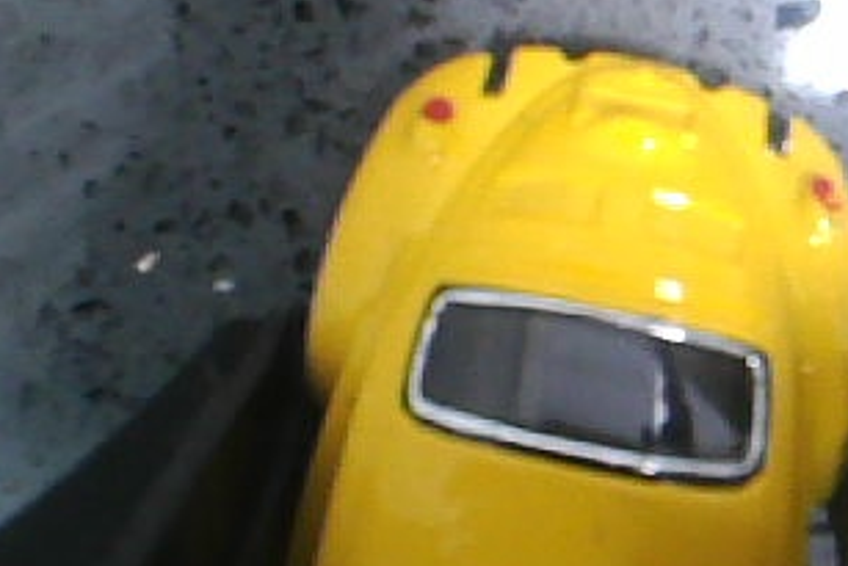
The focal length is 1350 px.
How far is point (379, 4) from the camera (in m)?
0.129
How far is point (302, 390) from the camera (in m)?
0.116
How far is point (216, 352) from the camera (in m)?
0.110
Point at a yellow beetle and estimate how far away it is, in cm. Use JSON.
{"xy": [595, 313], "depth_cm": 9.7}
